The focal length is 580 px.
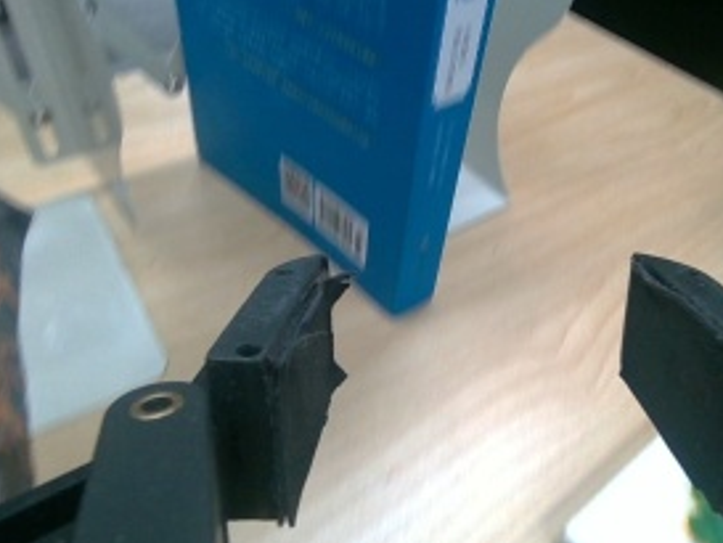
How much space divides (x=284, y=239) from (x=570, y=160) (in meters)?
0.211

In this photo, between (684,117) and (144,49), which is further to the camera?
(684,117)

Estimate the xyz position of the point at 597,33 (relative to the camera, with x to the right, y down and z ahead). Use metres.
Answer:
(0.236, -0.239, 0.549)

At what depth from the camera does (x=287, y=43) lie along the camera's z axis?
0.798 ft

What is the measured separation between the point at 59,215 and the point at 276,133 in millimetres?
130

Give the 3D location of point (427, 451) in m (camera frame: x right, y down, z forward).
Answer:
(0.029, 0.076, 0.243)

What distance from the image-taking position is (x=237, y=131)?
31.4 cm

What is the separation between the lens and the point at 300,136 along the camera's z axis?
271 millimetres

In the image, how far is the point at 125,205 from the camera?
285 millimetres

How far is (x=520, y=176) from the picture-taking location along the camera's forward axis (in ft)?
1.238

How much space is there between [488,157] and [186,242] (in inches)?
7.27

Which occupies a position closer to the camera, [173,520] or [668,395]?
[173,520]

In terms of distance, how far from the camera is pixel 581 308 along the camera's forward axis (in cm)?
30.1

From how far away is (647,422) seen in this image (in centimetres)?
25.6

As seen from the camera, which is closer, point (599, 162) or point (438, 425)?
point (438, 425)

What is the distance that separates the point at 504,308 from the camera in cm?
29.8

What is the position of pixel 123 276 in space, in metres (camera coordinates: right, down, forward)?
(-0.117, 0.003, 0.297)

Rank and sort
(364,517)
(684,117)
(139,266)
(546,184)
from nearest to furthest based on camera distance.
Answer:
(364,517) → (139,266) → (546,184) → (684,117)

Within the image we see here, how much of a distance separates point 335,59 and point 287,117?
53 mm

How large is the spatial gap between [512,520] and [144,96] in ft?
1.169

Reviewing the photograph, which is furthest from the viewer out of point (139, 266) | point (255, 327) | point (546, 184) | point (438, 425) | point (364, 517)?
point (546, 184)

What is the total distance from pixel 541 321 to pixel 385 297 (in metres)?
0.084

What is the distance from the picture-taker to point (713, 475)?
7.2 cm
